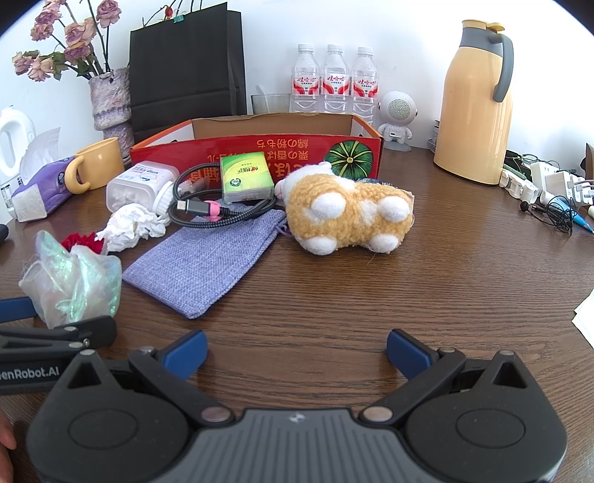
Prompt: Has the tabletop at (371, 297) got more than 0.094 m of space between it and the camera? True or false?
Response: true

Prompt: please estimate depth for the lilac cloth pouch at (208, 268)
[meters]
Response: 0.201 m

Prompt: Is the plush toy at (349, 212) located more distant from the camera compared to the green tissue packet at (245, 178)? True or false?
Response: false

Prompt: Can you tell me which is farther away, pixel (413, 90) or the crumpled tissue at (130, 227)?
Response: pixel (413, 90)

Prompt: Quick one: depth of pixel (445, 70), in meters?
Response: 0.448 m

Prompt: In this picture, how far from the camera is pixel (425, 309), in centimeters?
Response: 17.6 cm

